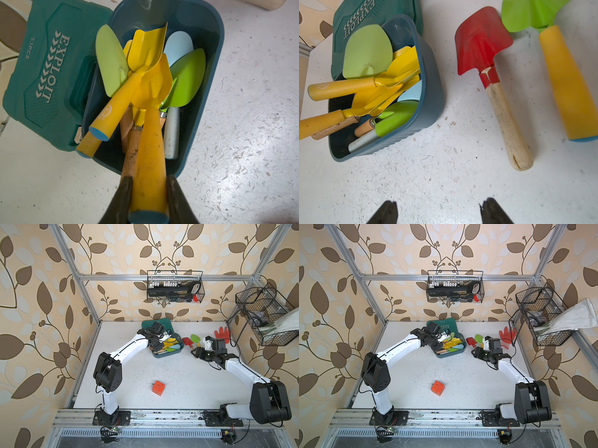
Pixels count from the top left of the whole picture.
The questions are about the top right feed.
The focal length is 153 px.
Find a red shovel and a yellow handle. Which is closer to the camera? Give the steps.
Red shovel: pixel (480, 40), depth: about 18.5 cm
Yellow handle: pixel (568, 84), depth: about 13.5 cm
Comparison: 13.5 < 18.5
Answer: yellow handle
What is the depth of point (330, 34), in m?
0.59
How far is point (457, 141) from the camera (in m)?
0.21
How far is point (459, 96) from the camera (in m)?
0.22
